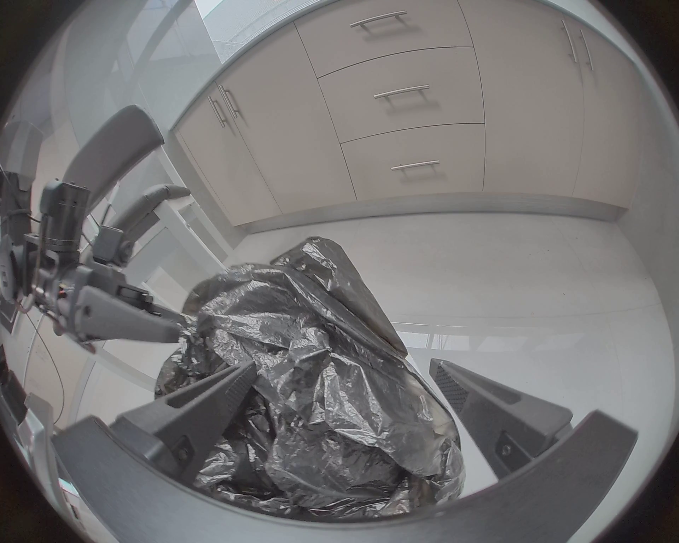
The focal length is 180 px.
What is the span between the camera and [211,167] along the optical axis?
715 mm

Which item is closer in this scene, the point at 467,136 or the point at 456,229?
the point at 467,136

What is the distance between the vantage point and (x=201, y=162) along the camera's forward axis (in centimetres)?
70.4

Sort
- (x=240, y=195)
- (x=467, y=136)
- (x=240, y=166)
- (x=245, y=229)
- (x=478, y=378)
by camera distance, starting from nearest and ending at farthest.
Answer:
(x=478, y=378)
(x=467, y=136)
(x=240, y=166)
(x=240, y=195)
(x=245, y=229)

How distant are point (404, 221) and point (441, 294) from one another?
364 mm

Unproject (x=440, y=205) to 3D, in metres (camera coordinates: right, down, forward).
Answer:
(0.388, -0.256, 0.632)

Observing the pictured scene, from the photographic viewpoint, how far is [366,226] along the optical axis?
74.4cm

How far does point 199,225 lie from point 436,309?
2.444 feet

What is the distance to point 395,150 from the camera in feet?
1.627

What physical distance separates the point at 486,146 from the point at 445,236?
316 mm

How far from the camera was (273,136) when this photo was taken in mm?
559

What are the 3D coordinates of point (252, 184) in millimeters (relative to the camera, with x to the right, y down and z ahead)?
(-401, -401, 746)

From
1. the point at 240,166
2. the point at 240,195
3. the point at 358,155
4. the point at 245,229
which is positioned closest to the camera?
the point at 358,155

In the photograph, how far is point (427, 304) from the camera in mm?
420

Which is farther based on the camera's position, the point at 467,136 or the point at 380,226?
the point at 380,226

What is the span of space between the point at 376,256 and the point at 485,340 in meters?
0.395

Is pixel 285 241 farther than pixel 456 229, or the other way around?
pixel 285 241

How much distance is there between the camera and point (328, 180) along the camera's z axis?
64.6 cm

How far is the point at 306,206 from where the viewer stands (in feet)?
2.530

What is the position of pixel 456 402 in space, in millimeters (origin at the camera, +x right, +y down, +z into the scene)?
(53, 59, 63)

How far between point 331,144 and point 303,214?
401 mm

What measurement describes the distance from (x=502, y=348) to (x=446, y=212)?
1.783 feet

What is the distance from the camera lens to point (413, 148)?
0.471 metres
